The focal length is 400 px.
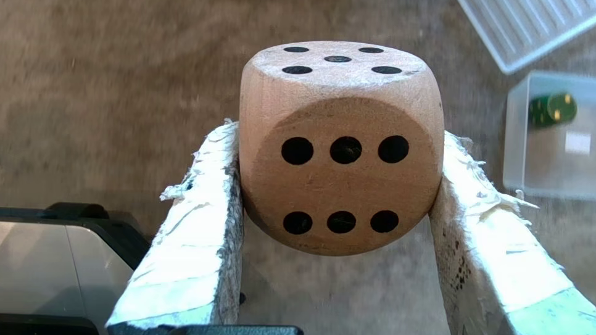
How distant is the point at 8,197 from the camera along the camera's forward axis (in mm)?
665

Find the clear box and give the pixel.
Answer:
(521, 140)

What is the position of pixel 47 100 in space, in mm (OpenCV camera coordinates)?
(-423, -114, 671)

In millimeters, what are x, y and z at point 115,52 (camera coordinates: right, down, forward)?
(-310, -194, 672)

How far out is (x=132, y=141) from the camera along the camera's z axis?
66.5cm

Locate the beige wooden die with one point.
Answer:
(340, 145)

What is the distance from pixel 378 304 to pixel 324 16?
48.6 centimetres

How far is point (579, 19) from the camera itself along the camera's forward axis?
0.657m

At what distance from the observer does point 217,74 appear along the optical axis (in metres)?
0.668

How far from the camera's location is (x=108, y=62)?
0.672 meters

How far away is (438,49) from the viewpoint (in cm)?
66.3

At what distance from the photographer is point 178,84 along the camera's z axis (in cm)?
66.8

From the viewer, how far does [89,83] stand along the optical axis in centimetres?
67.1

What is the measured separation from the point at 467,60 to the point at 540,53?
120 mm

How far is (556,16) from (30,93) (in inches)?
35.38

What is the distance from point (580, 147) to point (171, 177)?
68.2 centimetres
